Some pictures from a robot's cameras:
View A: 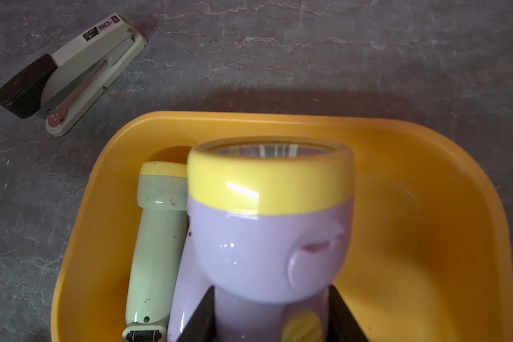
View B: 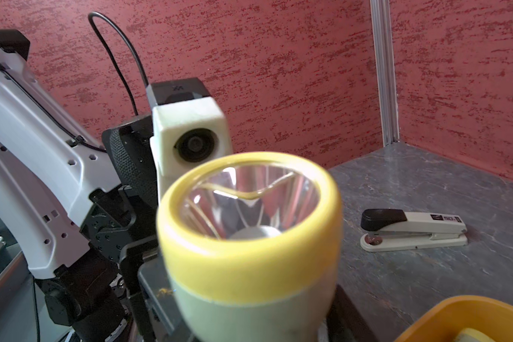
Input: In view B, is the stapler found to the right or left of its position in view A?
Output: right
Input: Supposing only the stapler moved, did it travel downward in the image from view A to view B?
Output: yes
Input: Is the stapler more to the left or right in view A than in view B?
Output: left
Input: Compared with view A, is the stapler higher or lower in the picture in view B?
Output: lower
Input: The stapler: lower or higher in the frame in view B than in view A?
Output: lower
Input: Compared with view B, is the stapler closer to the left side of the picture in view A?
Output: yes
